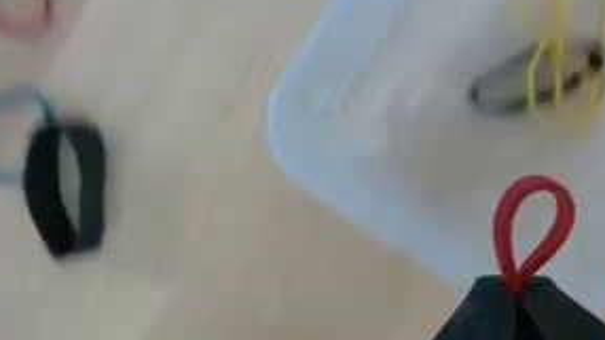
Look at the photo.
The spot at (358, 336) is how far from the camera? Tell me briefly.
About 0.313 metres.
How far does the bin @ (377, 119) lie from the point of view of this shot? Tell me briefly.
About 0.307 metres.
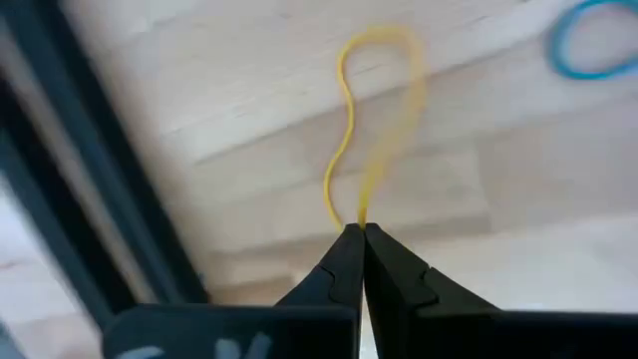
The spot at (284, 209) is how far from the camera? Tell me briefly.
About 0.175 metres.
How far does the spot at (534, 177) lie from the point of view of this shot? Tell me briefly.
About 0.146 metres.
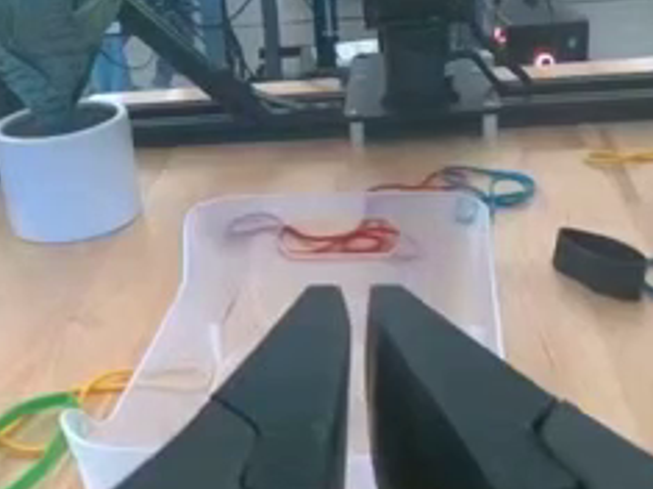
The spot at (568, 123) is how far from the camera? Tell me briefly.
About 0.756 metres.
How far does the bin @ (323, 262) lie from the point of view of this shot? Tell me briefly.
About 0.550 metres.
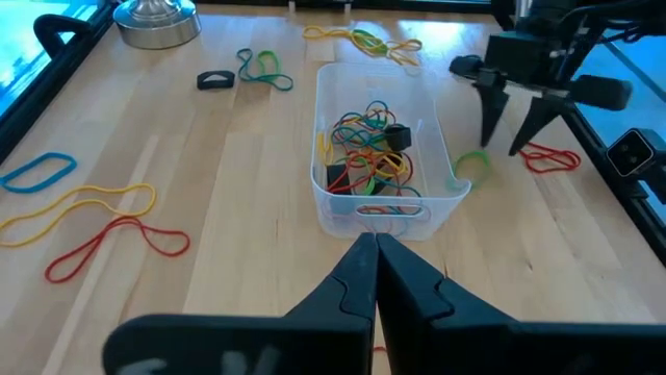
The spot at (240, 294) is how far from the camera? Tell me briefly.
About 0.299 metres.
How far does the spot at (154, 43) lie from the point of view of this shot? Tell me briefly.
About 0.534 metres.
